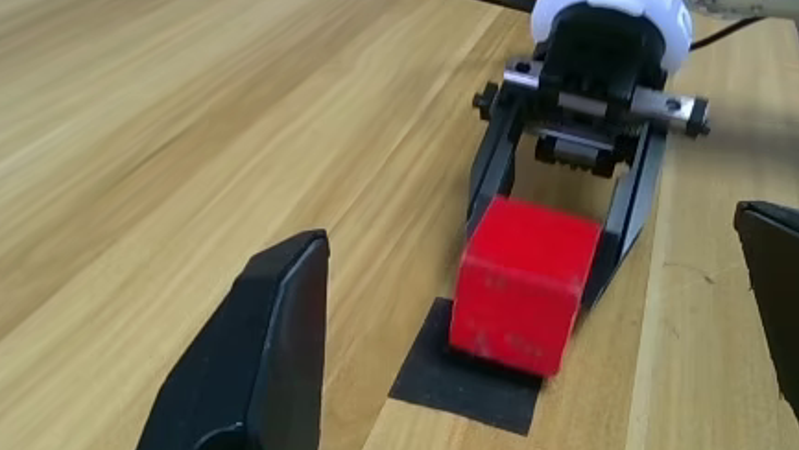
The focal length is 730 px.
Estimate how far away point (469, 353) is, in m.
0.27
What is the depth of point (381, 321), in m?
0.28
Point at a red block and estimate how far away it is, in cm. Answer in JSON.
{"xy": [528, 253], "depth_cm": 24.7}
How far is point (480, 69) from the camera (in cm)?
48.0
